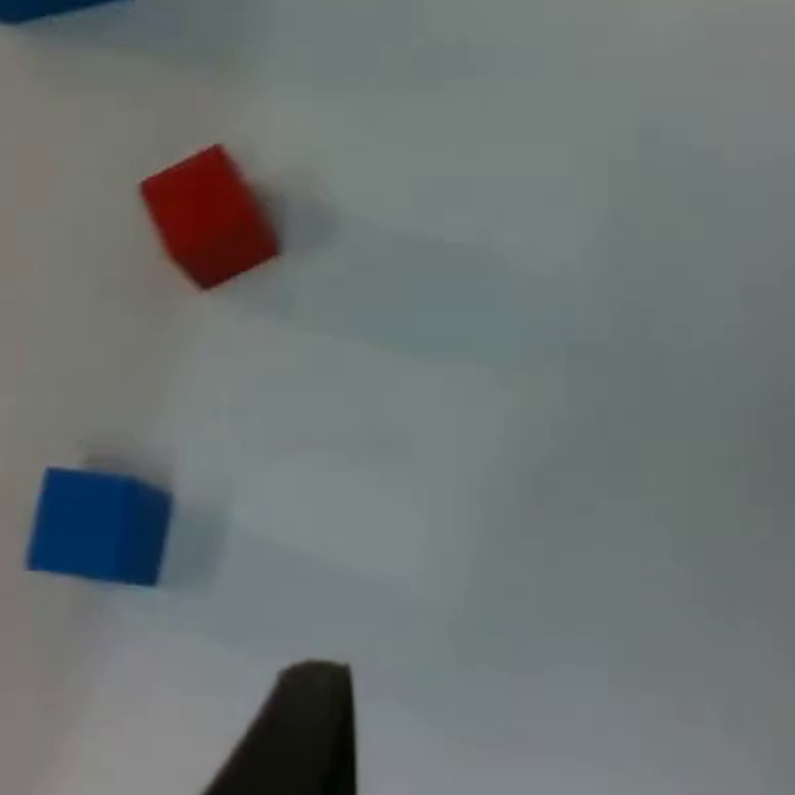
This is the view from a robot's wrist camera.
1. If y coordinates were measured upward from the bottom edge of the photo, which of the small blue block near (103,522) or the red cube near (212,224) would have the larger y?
The red cube
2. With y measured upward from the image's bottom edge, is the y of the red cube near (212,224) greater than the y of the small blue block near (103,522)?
Yes
